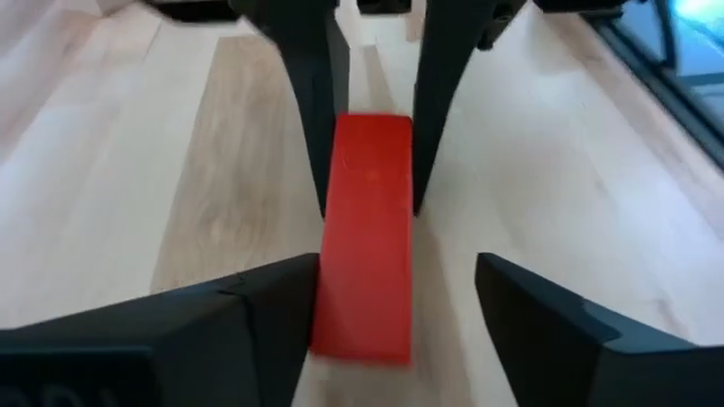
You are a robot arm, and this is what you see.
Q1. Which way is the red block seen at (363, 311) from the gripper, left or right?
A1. Horizontally, the red block seen at (363, 311) is offset from the gripper to the left.

